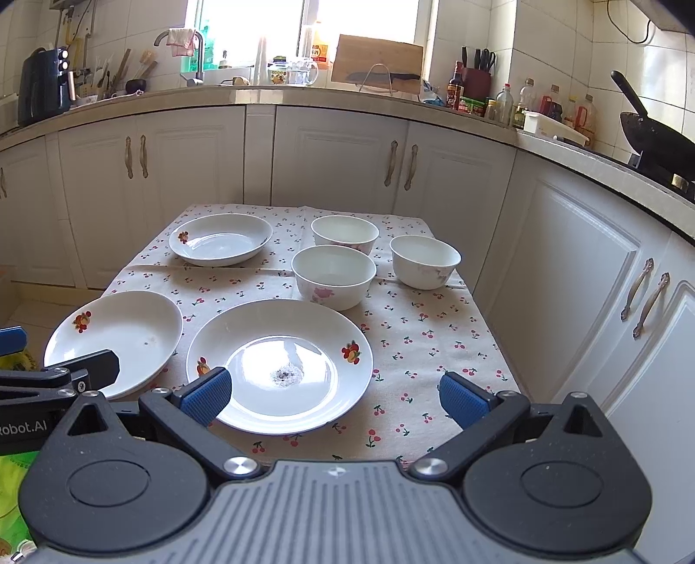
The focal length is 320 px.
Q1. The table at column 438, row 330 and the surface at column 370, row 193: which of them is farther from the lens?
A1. The surface at column 370, row 193

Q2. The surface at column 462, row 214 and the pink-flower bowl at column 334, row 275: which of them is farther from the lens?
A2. The surface at column 462, row 214

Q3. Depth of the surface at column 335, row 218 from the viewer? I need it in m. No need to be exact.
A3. 0.56 meters

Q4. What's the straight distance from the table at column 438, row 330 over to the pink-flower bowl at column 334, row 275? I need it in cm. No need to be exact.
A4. 16 centimeters

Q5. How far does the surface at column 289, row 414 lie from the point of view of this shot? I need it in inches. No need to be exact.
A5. 11 inches

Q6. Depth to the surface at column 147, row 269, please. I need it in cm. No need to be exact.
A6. 46 centimeters

